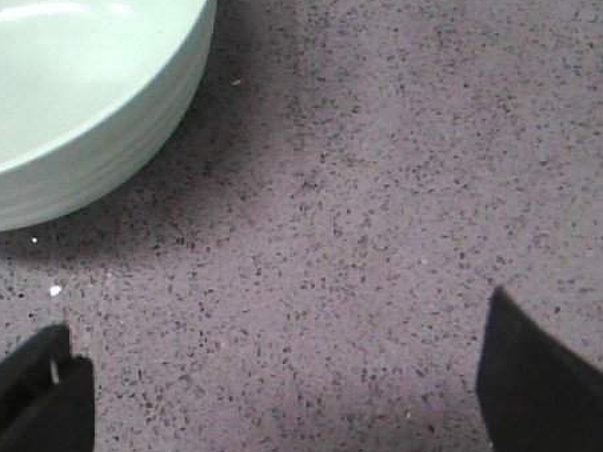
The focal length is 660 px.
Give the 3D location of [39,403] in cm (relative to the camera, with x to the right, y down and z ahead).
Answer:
(-3.7, 2.5, 9.4)

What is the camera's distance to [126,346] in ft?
0.864

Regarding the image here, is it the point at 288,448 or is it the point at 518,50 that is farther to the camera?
the point at 518,50

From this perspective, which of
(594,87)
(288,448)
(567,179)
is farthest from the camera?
(594,87)

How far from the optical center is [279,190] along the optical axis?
293 mm

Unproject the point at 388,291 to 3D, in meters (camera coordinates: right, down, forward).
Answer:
(0.035, 0.026, 0.271)

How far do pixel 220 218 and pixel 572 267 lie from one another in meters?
0.147

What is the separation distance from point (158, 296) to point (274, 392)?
0.204 ft

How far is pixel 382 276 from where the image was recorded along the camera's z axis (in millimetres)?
274

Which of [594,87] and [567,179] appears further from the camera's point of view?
[594,87]

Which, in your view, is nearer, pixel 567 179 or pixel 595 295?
pixel 595 295

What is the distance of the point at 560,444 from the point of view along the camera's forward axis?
9.0 centimetres

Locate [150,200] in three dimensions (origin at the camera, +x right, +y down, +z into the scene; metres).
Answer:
(-0.068, -0.011, 0.292)

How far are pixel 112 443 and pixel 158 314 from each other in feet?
0.167

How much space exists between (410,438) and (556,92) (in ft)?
0.569

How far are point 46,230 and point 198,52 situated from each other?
0.370 feet

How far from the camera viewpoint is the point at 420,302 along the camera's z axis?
26.9cm

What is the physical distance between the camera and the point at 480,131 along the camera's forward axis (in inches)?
11.97

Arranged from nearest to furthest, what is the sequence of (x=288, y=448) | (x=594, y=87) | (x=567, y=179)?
(x=288, y=448)
(x=567, y=179)
(x=594, y=87)

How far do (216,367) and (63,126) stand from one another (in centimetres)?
13.5

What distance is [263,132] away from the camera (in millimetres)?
307

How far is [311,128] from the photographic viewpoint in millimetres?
307

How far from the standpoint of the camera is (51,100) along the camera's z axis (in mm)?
307
